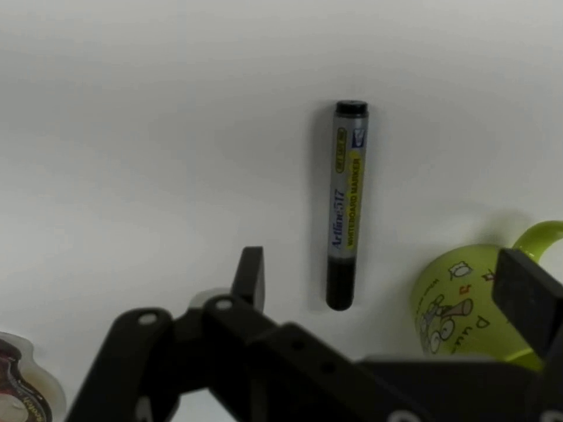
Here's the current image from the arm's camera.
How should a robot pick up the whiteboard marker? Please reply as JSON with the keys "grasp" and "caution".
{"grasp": "Close the jaws across the middle of the barrel, from its two long sides", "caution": "Grip gently and avoid pulling on the cap, as the marker could roll or come uncapped"}

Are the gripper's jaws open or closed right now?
Open

Find the depth of the spot at 463,293. Use millimetres.
approximately 226 mm

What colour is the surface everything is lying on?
White or pale grey

How far off is the point at 68,252 from whoever took this picture? Use millimetres.
approximately 282 mm

How far from the camera would you say the pen at 346,200 is? Use millimetres.
approximately 237 mm

how far apart the pen at 346,200 and the spot at 463,293
Use millimetres.
approximately 80 mm

